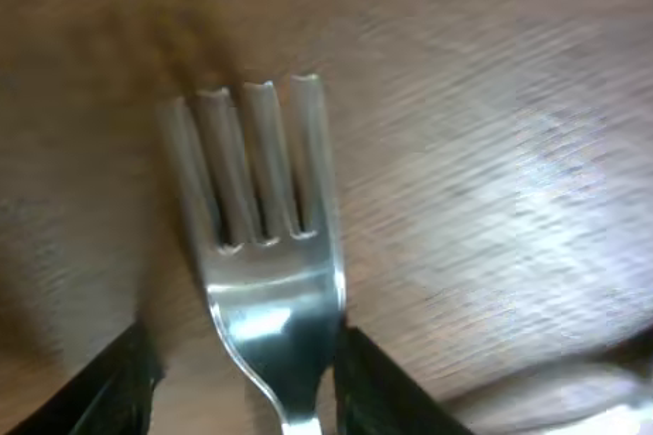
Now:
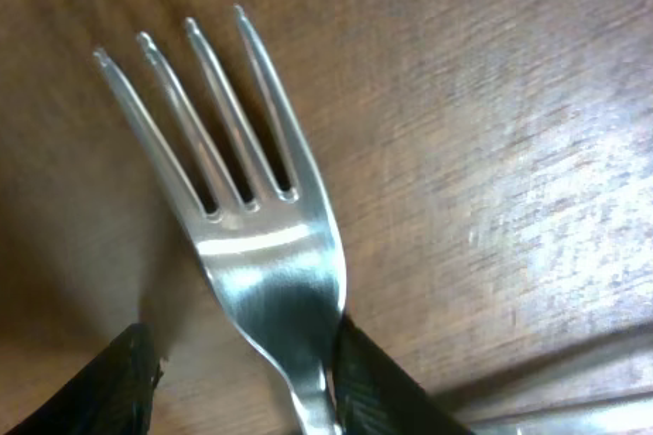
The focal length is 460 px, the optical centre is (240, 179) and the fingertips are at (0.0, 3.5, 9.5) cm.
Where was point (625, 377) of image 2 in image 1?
[553, 404]
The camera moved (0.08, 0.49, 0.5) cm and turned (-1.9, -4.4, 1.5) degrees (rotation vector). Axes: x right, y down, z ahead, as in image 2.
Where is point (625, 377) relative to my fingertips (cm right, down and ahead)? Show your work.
Same point in image 1: (553, 404)
Lens distortion: small
Without the rotation = (553, 404) rotated by (1.9, 4.4, -1.5) degrees = (608, 389)
Disparity in x = 608 - 625 = -17 px
Pixels from centre = 608 - 240 = 368 px
Depth = (focal length * move right - pixels from centre * move ahead) / disparity = (460 * 0.08 - 368 * 0.5) / (-17) = (36.8 - 184) / (-17) = -147.2 / (-17) = 8.7 cm
Right of the camera = (x - centre x) * depth / focal length = (625 - 240) * 8.7 / 460 = 7.3 cm
Down from the camera = (y - centre y) * depth / focal length = (377 - 179) * 8.7 / 460 = 3.7 cm
From the fingertips = (right, down, depth) - fingertips = (7.3, 3.7, 8.7) - (0.0, 3.5, 9.5) = (7.3, 0.2, -0.8) cm
Would closing now pinch that exact spot? no
